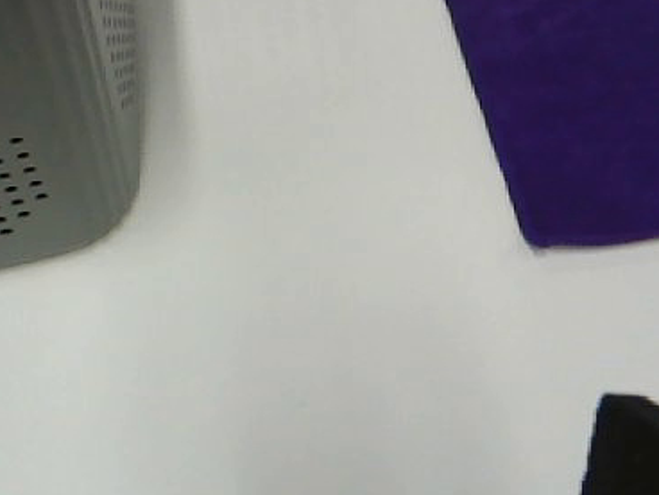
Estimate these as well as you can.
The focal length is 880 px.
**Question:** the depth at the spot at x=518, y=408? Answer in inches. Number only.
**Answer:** 15.3

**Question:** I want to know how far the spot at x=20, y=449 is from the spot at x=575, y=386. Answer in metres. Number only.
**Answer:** 0.240

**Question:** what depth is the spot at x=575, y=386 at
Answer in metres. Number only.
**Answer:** 0.395

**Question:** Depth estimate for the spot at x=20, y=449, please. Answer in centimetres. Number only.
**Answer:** 37.2

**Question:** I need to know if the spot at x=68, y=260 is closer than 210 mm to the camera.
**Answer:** Nope.

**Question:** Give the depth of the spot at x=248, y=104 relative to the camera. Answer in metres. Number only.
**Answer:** 0.471

